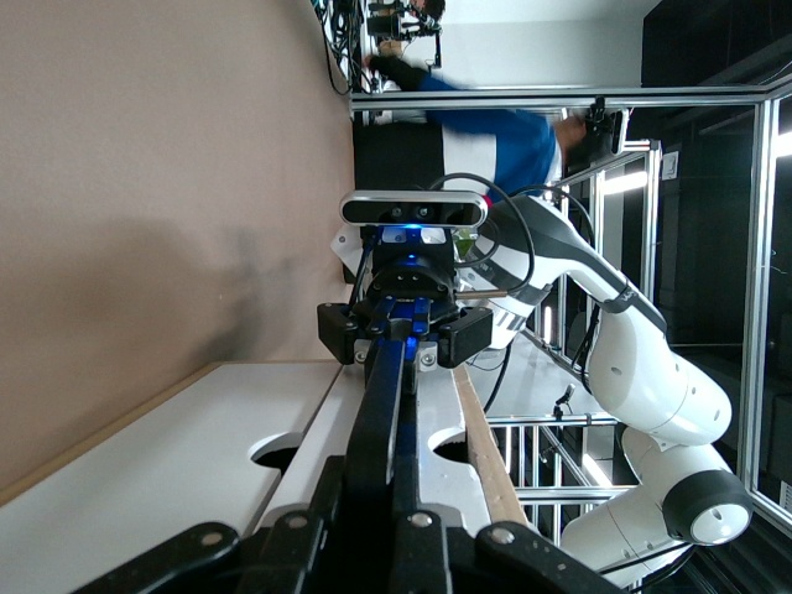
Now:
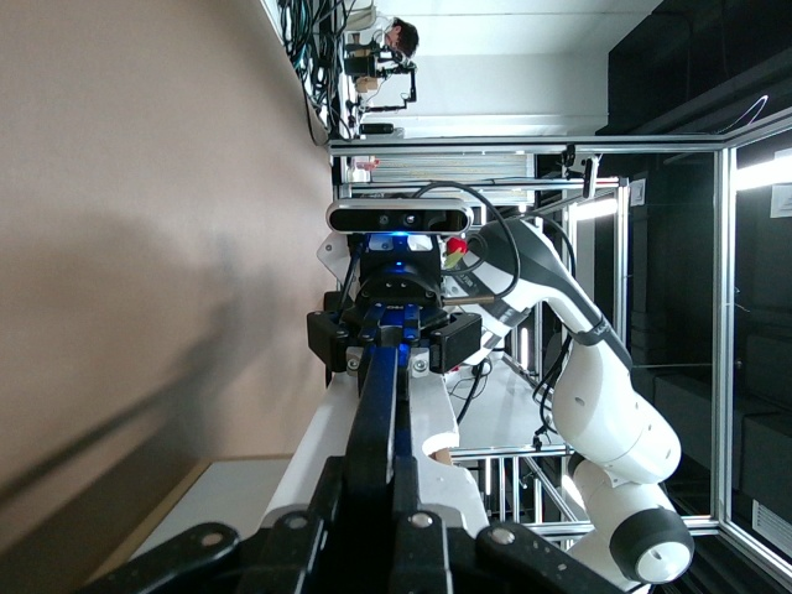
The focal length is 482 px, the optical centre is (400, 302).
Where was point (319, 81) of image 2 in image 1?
[340, 27]
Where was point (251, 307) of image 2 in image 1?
[267, 230]
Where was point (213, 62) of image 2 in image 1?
out of view
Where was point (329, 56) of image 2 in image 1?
[350, 1]
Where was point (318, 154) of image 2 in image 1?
[339, 108]
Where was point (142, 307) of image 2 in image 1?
[151, 184]
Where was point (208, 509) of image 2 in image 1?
[217, 392]
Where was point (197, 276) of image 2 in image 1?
[209, 176]
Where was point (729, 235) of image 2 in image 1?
[767, 196]
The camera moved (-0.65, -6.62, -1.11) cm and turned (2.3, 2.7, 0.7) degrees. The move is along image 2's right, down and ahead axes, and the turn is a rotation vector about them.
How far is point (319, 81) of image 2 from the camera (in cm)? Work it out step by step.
Match in image 1: (340, 27)
Lens distortion: small
With the camera's turn undone = (340, 27) rotated by (-2.3, -2.7, -0.7) degrees = (315, 51)
Shift in y = 51 - 81 = -30 px
Pixels from centre = 51 - 302 = -251 px
Depth = (focal length * move down - pixels from centre * move ahead) / shift = (482 * (-6.62) - (-251) * (-1.11)) / (-30) = (-3190.84 - 278.61) / (-30) = -3469.45 / (-30) = 115.6 cm
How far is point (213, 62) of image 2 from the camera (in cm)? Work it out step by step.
Match in image 1: out of view, so can't triangulate
Depth ≈ 46.0 cm
